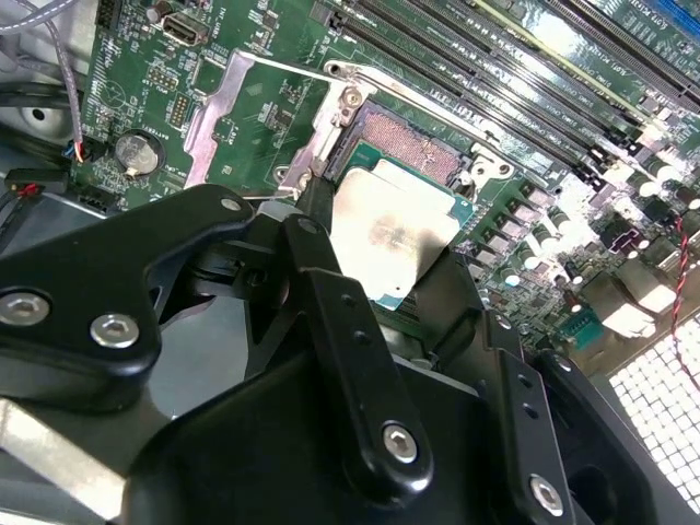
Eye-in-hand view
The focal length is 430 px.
distance camera to the cpu seen at (387, 235) - 14.7 centimetres
the cpu seen at (387, 235) ↔ the spot at pixel (571, 118) distance - 11.5 centimetres
distance from the spot at pixel (513, 208) to the spot at pixel (526, 401) - 15.1 centimetres
the spot at pixel (314, 288)-the spot at pixel (571, 118) closer to camera - The spot at pixel (314, 288)
farther from viewpoint the spot at pixel (513, 208) vs the spot at pixel (526, 401) - The spot at pixel (513, 208)
Euclidean distance the spot at pixel (220, 96) to the spot at pixel (535, 426) - 13.4 centimetres
d(the spot at pixel (314, 288), the spot at pixel (318, 242)) - 2.3 centimetres
depth of the spot at pixel (535, 426) - 8.1 centimetres
